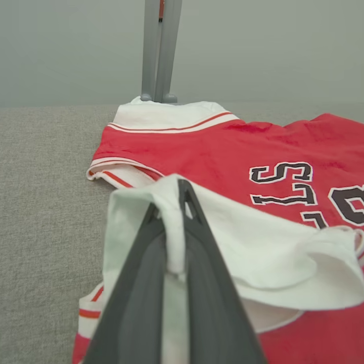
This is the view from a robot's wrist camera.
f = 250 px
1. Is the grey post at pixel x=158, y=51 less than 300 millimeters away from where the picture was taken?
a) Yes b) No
b
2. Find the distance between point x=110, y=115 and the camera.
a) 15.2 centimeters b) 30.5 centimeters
b
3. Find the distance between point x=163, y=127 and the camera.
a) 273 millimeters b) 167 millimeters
a
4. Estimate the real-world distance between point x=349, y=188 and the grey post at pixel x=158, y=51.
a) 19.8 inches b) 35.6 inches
a
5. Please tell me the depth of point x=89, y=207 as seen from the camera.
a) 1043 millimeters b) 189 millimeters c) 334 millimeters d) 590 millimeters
b
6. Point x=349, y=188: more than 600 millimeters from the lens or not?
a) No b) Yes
a
